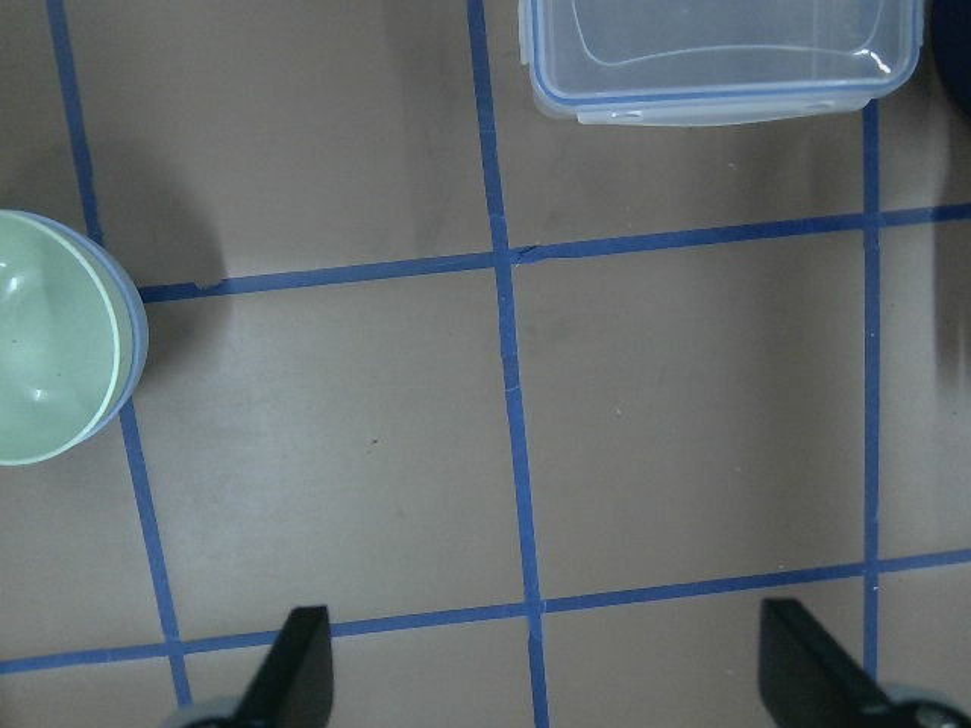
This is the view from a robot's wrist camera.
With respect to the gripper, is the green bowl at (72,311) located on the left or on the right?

left

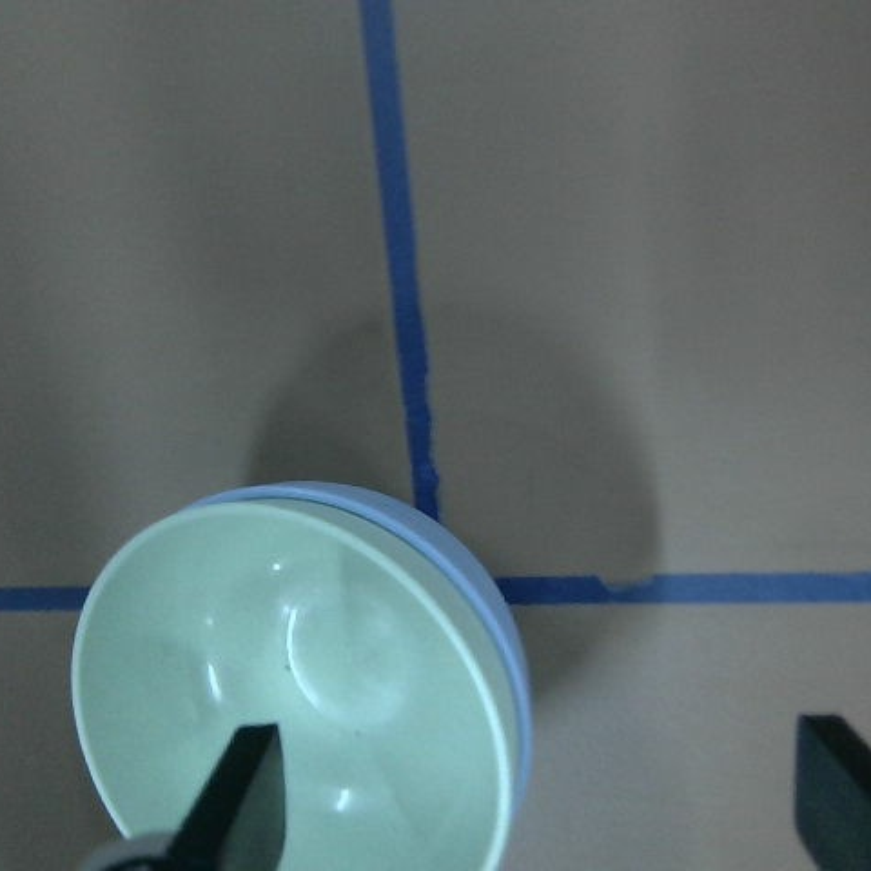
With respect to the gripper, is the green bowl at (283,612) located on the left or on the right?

left

